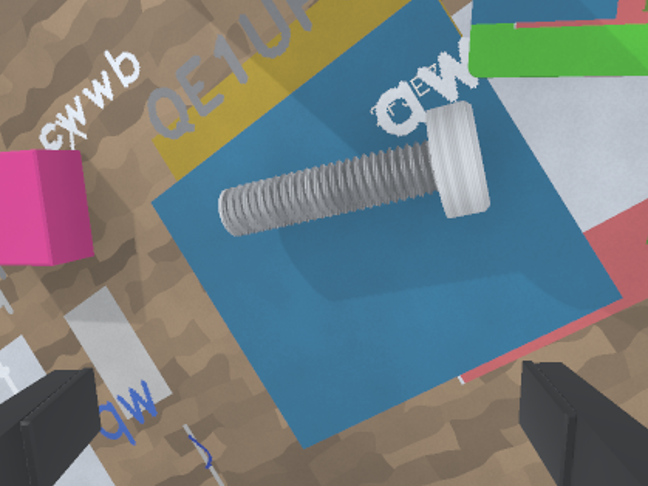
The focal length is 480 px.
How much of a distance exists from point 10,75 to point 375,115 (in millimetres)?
145

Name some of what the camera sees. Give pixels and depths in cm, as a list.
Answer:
- bolt (371, 180): 13.4 cm
- block (25, 208): 17.4 cm

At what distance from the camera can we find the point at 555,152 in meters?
0.14

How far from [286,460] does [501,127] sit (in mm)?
140

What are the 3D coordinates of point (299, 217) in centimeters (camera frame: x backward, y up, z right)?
(-14.4, 0.8, -0.7)

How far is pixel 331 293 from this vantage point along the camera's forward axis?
16.6cm

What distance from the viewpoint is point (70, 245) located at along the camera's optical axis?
18.2cm

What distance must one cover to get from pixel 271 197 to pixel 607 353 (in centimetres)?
11.1

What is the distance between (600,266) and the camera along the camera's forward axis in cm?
13.8

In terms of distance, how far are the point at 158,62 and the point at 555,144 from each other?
13.4 centimetres

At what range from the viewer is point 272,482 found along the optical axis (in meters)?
0.19

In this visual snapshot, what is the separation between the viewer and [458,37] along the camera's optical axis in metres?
0.14

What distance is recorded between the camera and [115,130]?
18.2 centimetres

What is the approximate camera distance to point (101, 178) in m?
0.19

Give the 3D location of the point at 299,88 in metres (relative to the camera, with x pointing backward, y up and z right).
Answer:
(-0.158, 0.050, -0.008)
